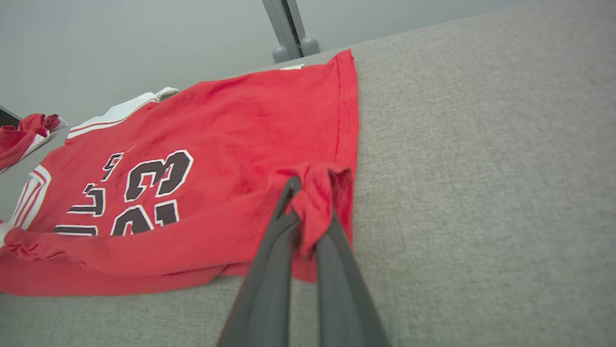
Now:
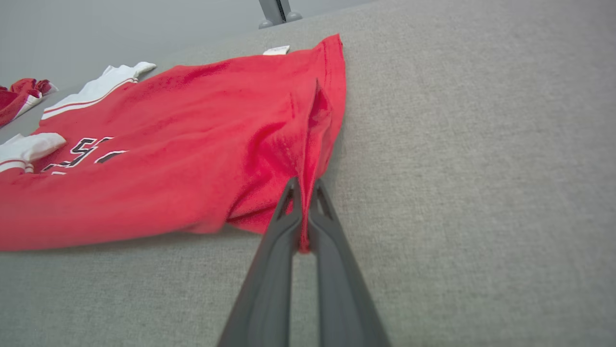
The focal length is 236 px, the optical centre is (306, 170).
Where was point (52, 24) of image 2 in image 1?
[62, 55]
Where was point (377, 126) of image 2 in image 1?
[440, 207]
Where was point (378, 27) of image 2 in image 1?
[419, 67]
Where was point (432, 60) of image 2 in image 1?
[496, 114]
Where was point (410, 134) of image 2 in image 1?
[486, 222]
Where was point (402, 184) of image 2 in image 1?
[487, 299]
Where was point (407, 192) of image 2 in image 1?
[494, 311]
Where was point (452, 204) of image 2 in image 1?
[555, 331]
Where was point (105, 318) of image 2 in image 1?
out of view
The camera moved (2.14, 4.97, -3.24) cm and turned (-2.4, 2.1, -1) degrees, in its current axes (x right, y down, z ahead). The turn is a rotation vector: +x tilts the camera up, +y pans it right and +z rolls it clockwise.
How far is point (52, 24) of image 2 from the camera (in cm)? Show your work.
Match in image 1: (62, 55)
Lens distortion: too large to triangulate
Depth ≈ 57.4 cm
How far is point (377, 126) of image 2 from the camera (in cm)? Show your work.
Match in image 1: (440, 207)
Lens distortion: small
Corrected for the turn = (440, 207) rotated by (2.4, -2.1, 1) degrees = (428, 199)
Disparity in y = 199 - 126 = 73 px
Pixels from centre = 199 - 170 = 29 px
Depth = (focal length * move down - pixels from centre * move ahead) / disparity = (236 * 4.97 - 29 * (-3.24)) / 73 = (1172.92 - (-93.96)) / 73 = 1266.88 / 73 = 17.4 cm
